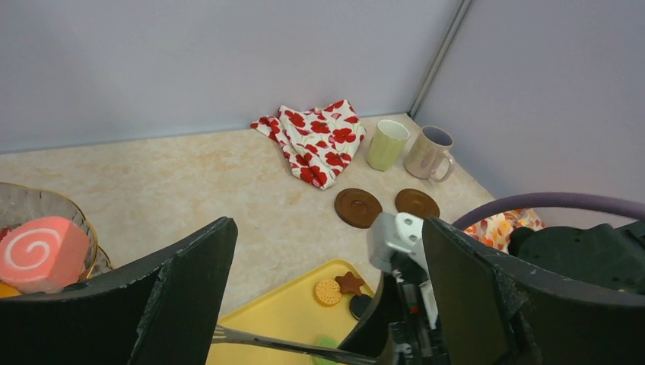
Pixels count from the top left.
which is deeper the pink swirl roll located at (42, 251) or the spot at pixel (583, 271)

pink swirl roll located at (42, 251)

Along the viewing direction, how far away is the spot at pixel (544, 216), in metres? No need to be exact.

0.85

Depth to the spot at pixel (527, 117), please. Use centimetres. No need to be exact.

84

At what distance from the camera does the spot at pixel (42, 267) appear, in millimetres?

242

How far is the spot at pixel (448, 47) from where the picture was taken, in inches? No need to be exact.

39

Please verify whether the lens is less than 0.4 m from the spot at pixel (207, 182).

No.

